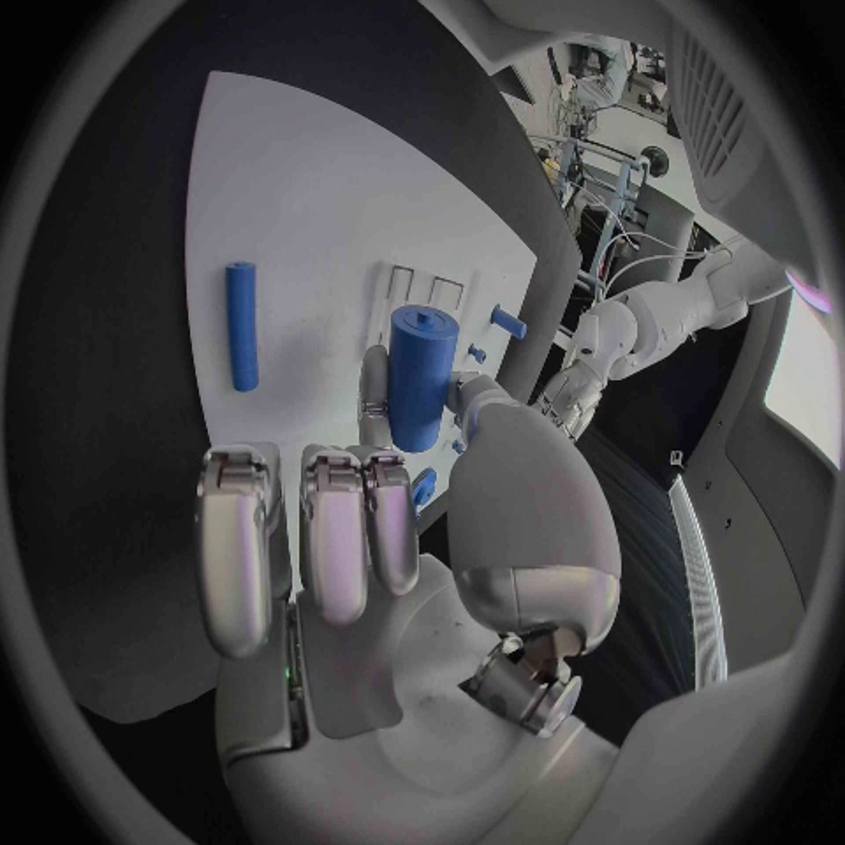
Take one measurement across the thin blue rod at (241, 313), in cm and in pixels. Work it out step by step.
Real size ≈ 5.0 cm
Edges: (240, 263), (243, 391)
Size in pixels = √((243 - 240)² + (391 - 263)²) = 128 px
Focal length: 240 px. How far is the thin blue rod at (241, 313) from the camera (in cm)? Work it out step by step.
Depth = focal length · real size / size in pixels = 240 · 5.0 / 128 = 9.4 cm
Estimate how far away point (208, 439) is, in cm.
10.8
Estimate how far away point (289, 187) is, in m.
0.083
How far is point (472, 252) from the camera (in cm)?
19.8
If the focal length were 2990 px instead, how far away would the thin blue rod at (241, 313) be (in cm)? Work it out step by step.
Depth = focal length · real size / size in pixels = 2990 · 5.0 / 128 = 116.8 cm
